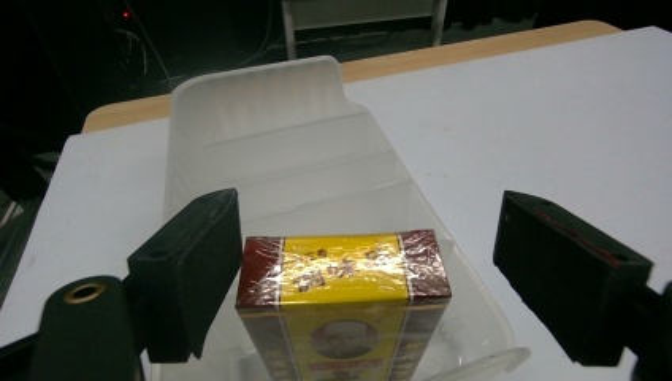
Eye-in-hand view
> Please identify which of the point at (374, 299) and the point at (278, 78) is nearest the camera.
The point at (374, 299) is closest.
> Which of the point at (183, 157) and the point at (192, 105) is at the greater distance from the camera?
The point at (192, 105) lies farther out.
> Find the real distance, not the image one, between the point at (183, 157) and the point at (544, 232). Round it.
Roughly 7 inches in a straight line.
